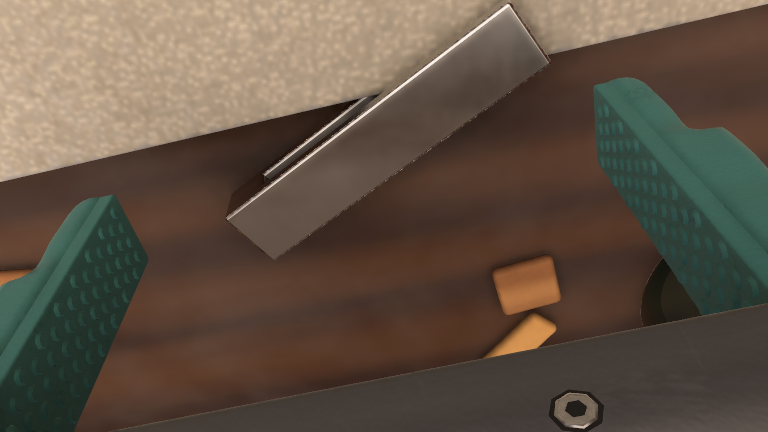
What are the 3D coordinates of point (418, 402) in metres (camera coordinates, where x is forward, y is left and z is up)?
(0.063, -0.003, -0.018)

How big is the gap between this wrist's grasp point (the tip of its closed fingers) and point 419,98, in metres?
0.028

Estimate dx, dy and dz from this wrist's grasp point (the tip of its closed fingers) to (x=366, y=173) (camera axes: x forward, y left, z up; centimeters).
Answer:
(2.3, -0.2, 0.2)

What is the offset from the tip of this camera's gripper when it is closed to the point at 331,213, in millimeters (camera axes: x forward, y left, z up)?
(29, 8, -8)

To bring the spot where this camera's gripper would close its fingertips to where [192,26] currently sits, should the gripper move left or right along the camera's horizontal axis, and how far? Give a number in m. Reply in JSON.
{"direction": "left", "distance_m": 0.039}

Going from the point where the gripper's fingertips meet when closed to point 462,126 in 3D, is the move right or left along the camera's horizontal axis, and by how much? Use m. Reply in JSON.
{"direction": "right", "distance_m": 0.027}

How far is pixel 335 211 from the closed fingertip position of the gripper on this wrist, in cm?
3.1

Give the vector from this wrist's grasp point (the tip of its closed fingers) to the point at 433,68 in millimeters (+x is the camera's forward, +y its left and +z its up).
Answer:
(7, -19, 27)

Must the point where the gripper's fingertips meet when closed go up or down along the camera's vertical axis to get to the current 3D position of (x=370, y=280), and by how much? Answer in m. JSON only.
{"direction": "down", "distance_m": 0.030}

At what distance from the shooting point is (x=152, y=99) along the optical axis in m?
0.165

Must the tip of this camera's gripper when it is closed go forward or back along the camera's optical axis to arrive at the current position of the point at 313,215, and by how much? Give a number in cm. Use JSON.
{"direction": "forward", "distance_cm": 2.9}

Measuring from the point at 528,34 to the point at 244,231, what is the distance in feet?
0.303

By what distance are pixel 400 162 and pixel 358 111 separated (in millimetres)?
18

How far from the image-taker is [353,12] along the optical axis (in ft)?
0.509

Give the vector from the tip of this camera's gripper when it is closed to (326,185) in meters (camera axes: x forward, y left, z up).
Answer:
(0.024, 0.009, -0.001)

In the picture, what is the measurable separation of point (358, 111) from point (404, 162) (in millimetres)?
18

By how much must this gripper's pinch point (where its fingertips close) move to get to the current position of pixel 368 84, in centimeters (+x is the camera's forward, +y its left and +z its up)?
(1.3, -0.2, 2.4)

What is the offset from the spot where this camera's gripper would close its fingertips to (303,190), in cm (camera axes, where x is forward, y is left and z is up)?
(2.5, 1.6, -0.2)

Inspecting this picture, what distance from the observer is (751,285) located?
0.086 metres

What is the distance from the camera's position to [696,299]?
0.108 m
